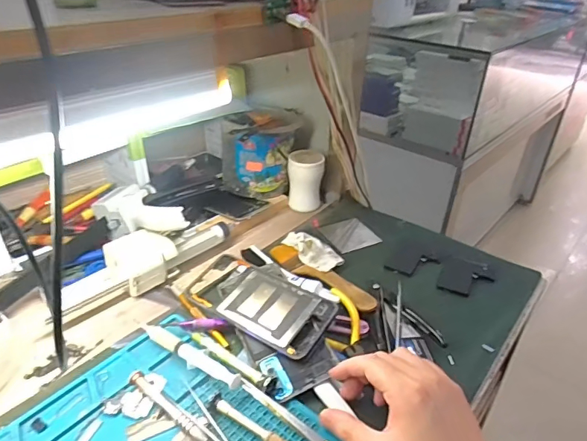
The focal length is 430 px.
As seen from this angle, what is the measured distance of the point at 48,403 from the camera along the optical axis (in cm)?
38.1

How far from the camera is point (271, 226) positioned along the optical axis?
64.7 cm

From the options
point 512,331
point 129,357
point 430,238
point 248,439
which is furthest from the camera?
point 430,238

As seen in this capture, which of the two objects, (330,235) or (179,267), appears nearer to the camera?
(179,267)

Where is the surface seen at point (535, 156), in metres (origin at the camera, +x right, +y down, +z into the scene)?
(1.133, -0.302, 2.032)

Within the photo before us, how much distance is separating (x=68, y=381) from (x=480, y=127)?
3.622 ft

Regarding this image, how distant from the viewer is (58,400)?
38.4 centimetres

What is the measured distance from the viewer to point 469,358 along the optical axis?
433 mm

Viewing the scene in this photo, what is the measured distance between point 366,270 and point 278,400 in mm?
220

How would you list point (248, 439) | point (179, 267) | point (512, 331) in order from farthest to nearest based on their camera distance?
point (179, 267) > point (512, 331) > point (248, 439)

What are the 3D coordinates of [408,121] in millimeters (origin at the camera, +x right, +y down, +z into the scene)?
(329, -284, 1238)

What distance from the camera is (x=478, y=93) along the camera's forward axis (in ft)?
3.522

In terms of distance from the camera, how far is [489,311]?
19.31 inches

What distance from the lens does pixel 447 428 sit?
322 millimetres

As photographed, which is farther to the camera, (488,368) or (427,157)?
(427,157)

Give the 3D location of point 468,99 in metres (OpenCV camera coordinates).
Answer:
(0.444, -0.308, 1.102)

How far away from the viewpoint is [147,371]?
0.408 metres

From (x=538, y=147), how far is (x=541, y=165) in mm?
143

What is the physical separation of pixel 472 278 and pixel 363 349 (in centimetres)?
19.1

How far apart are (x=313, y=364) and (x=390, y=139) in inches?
39.11

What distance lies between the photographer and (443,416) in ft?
1.069

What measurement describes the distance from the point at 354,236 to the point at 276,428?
30.3cm

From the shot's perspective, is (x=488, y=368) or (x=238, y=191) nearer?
(x=488, y=368)
